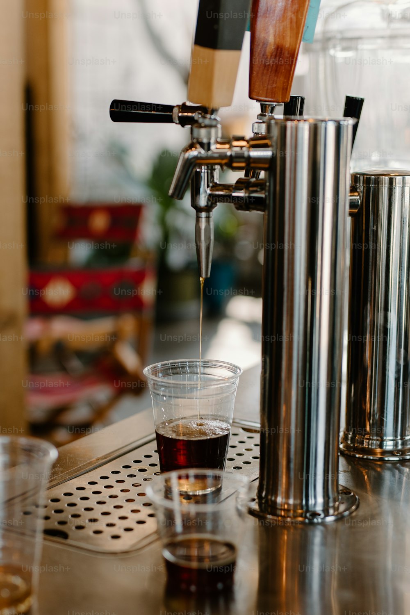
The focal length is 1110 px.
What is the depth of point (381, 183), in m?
1.101
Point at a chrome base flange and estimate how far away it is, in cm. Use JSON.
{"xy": [309, 515], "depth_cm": 98.1}
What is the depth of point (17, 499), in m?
0.867
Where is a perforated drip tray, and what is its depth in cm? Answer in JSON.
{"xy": [124, 498], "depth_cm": 102.9}
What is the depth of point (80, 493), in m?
1.041
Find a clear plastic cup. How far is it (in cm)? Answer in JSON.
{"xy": [193, 411], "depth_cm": 103.2}
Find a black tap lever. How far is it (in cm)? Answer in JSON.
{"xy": [155, 112], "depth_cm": 102.0}
